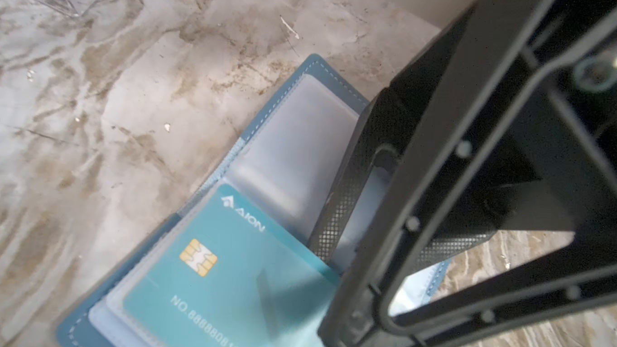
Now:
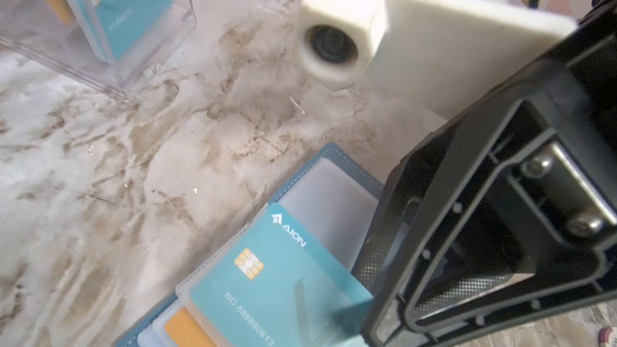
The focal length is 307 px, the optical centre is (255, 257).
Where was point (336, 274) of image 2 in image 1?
moved
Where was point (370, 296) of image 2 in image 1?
moved
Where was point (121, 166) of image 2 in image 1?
[70, 96]
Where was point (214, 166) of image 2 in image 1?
[190, 98]
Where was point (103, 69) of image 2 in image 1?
out of view
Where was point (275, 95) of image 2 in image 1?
[263, 15]
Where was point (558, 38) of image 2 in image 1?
out of view
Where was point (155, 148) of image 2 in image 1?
[114, 75]
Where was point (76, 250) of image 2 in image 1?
[14, 199]
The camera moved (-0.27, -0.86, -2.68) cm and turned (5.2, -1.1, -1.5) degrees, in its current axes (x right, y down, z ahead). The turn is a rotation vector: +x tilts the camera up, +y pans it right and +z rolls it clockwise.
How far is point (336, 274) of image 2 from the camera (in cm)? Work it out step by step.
Same point in image 1: it moved, so can't triangulate
Depth ≈ 12.6 cm
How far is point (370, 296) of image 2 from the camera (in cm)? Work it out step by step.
Same point in image 1: it moved, so can't triangulate
Depth ≈ 12.6 cm
